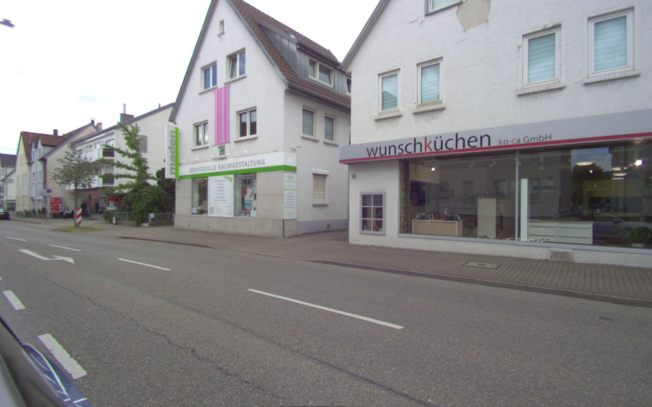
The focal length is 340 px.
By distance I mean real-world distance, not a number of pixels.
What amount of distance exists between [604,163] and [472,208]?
5.36 meters

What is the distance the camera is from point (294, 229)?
609 inches

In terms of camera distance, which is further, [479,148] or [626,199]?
[626,199]

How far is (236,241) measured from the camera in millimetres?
14369

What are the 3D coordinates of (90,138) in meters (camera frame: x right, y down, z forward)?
(-26.43, -7.10, 38.89)

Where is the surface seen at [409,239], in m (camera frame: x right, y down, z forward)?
(2.92, 1.20, 11.25)

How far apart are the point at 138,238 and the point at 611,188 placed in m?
21.7

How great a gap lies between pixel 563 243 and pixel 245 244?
1051 cm

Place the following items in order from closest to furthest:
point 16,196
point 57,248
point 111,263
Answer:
point 111,263 < point 57,248 < point 16,196

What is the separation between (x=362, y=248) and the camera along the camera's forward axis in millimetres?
11540

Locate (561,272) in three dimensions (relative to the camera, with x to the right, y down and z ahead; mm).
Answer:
(5224, 1489, 7345)

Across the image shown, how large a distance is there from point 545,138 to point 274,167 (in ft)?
34.0

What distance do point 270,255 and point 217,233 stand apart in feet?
26.0

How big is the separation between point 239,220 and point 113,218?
16403 millimetres

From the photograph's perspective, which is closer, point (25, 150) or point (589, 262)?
point (589, 262)

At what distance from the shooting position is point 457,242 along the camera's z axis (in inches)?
402

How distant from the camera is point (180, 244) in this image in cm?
1441

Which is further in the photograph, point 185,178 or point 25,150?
point 25,150

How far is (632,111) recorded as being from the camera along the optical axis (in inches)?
292

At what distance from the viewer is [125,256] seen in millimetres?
10725

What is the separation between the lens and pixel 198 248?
13063 mm

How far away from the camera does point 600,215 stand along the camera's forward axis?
14419 millimetres

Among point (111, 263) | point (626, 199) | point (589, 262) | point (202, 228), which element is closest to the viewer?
point (589, 262)
